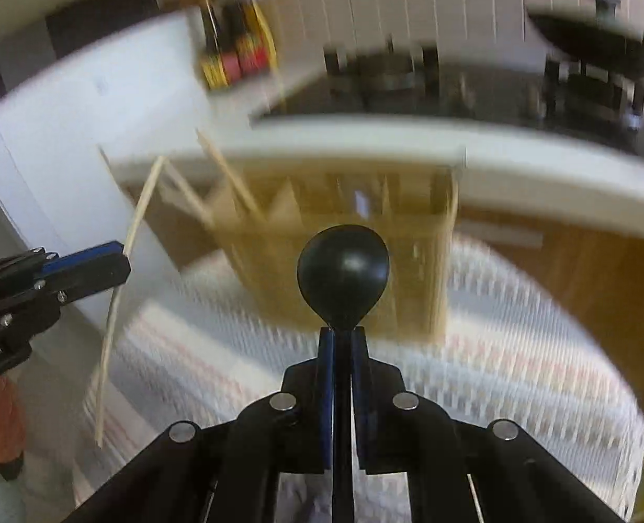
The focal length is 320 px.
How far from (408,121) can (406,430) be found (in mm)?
363

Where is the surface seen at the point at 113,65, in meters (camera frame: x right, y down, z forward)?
(-0.454, -0.415, 0.486)

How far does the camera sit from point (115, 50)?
18.63 inches

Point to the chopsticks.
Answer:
(110,326)

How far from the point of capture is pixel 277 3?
0.70 metres

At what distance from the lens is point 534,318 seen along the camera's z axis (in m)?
0.25

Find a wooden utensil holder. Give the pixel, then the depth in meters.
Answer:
[415, 279], 0.209 meters

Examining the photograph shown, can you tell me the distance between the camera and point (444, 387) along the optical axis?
0.784 ft

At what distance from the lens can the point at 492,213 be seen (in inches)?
12.39

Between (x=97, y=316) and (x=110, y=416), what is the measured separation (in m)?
0.39

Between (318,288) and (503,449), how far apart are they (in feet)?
0.27

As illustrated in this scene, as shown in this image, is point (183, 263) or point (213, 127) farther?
point (183, 263)

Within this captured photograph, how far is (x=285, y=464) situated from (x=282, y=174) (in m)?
0.23

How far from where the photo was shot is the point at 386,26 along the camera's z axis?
2.165 ft

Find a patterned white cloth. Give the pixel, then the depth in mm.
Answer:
(526,340), 242 mm

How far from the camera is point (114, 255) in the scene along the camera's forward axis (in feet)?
0.44

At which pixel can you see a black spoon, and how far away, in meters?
(342, 269), 0.116 meters

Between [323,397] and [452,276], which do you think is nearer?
[323,397]

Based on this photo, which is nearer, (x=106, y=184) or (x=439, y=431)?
(x=439, y=431)

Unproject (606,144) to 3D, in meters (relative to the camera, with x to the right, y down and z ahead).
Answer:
(0.348, -0.146, 0.260)

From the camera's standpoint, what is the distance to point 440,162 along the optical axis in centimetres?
28.8
